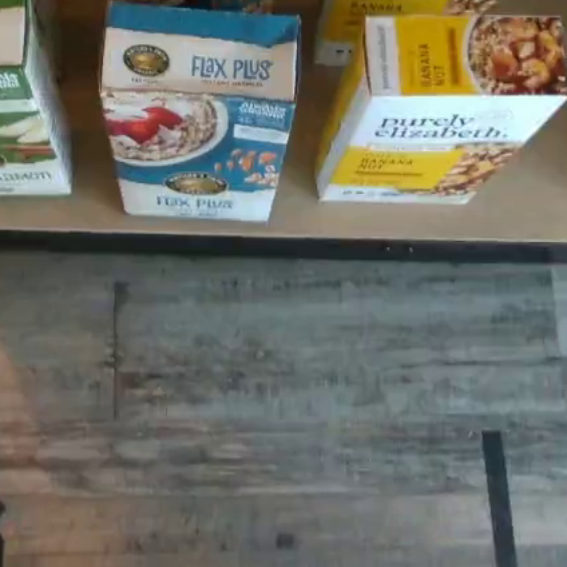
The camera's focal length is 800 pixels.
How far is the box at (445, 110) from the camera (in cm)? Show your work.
Actual size ≈ 15.5 cm
Edges: (333, 110), (556, 110)
Apparent size = 556 - 333 = 223 px
Distance = focal length × actual size / apparent size = 800 × 15.5 / 223 = 55.6 cm
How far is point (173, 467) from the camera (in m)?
0.732
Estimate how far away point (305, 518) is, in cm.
72.7
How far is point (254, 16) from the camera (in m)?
0.521
